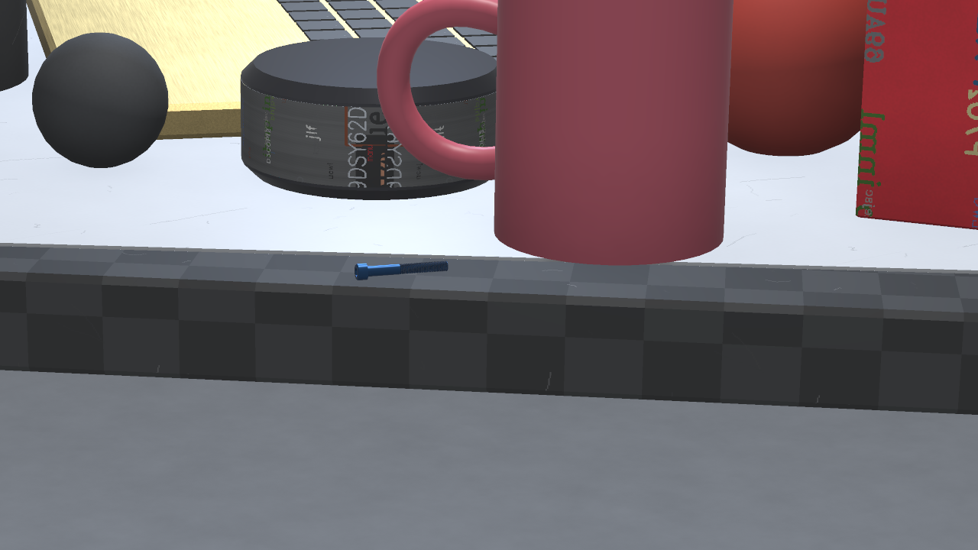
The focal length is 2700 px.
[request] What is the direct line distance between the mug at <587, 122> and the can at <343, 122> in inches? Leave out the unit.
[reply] 3.8
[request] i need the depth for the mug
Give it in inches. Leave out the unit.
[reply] 29.5
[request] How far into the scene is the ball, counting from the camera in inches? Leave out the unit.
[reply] 32.8
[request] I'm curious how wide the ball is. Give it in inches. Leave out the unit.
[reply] 1.7
